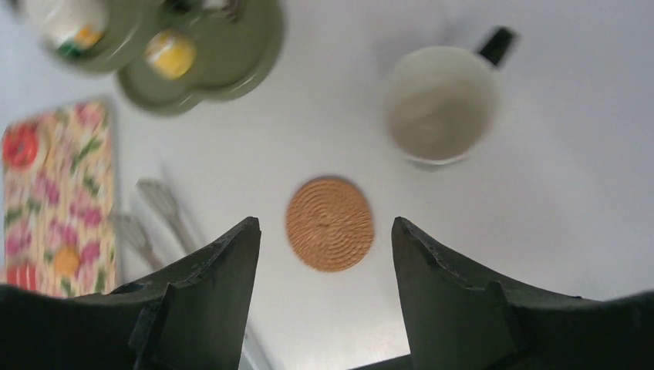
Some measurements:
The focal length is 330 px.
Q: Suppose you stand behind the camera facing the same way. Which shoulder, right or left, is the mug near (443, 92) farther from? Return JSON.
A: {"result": "left"}
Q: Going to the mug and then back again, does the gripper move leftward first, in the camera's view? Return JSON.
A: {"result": "no"}
